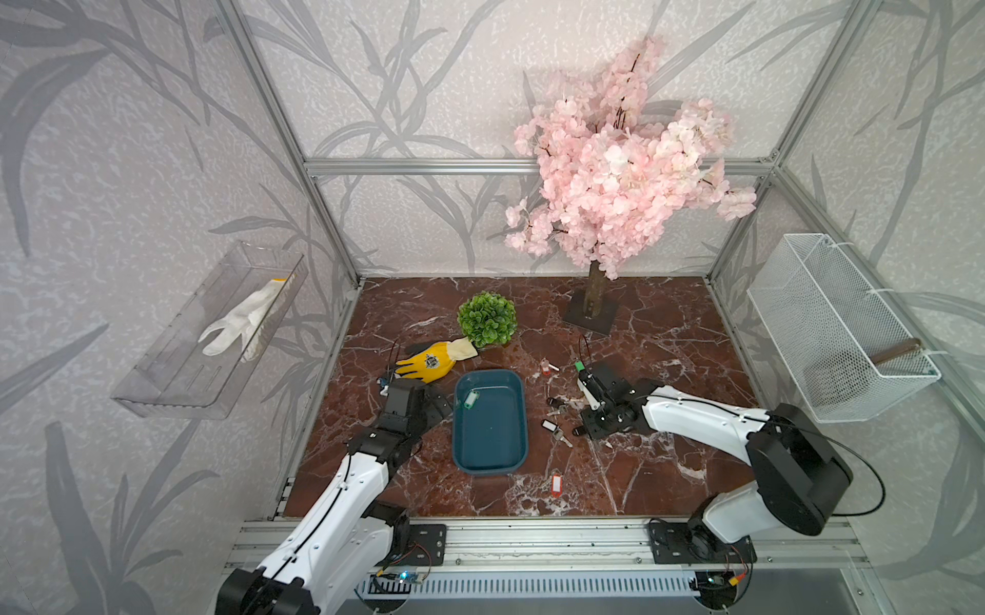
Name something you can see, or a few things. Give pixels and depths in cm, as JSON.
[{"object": "green artificial potted plant", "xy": [488, 318], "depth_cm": 95.3}]
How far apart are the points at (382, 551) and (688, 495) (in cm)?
62.1
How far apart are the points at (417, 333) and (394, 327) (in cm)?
7.9
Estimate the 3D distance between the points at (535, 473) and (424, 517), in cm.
25.1
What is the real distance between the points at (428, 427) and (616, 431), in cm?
39.2
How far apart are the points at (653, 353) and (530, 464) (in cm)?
46.4
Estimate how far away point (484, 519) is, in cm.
79.7
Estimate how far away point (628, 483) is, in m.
0.830
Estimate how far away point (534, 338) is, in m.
1.083
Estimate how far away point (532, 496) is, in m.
0.813
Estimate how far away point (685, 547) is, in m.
0.743
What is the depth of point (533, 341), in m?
1.068
